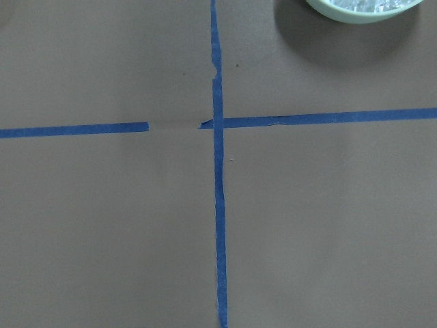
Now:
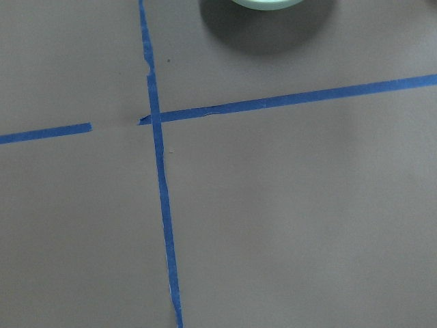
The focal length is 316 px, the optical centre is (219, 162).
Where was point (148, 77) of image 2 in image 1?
[214, 80]
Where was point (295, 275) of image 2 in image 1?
[352, 300]
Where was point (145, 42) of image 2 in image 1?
[213, 44]
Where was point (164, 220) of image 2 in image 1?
[217, 230]
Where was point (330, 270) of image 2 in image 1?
[390, 297]
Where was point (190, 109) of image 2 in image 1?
[256, 117]
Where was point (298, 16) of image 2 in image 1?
[376, 32]
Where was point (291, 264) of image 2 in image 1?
[350, 288]
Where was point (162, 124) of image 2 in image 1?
[224, 130]
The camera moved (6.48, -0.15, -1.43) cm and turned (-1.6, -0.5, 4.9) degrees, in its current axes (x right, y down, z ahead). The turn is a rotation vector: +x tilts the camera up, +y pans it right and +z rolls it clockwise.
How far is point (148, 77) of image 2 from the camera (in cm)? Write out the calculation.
Match in image 1: (214, 80)
Lens distortion: small
With the camera's turn undone = (214, 80) rotated by (1.6, 0.5, -4.9) degrees = (209, 71)
Shift in x = 209 - 148 = 61 px
Pixels from centre = 209 - 219 = -10 px
Depth = (focal length · move right - pixels from centre · move ahead) / shift = (316 · 6.48 - (-10) · (-1.43)) / 61 = (2047.68 - 14.3) / 61 = 2033.38 / 61 = 33.3 cm
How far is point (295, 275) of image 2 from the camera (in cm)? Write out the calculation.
Match in image 1: (352, 300)
Lens distortion: small
With the camera's turn undone = (352, 300) rotated by (1.6, 0.5, -4.9) degrees = (365, 278)
Shift in x = 365 - 295 = 70 px
Pixels from centre = 365 - 219 = 146 px
Depth = (focal length · move right - pixels from centre · move ahead) / shift = (316 · 6.48 - 146 · (-1.43)) / 70 = (2047.68 - (-208.78)) / 70 = 2256.46 / 70 = 32.2 cm
